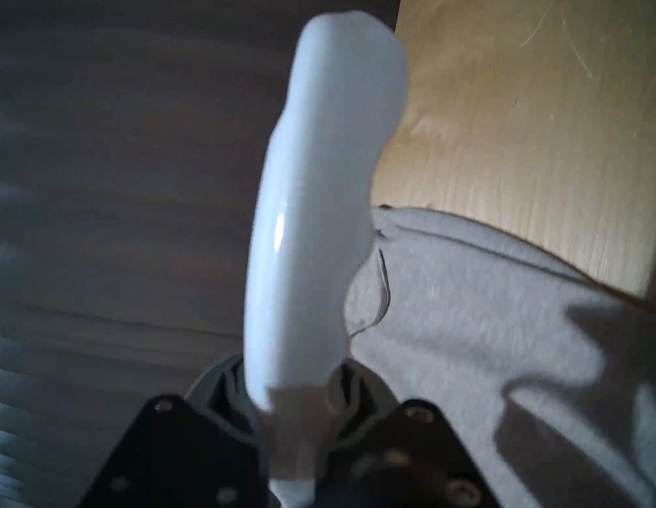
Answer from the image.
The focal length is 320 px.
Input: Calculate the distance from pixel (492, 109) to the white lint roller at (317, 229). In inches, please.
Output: My estimate is 9.5 in.
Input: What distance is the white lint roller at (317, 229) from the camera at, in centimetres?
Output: It's roughly 6.8 cm from the lens.
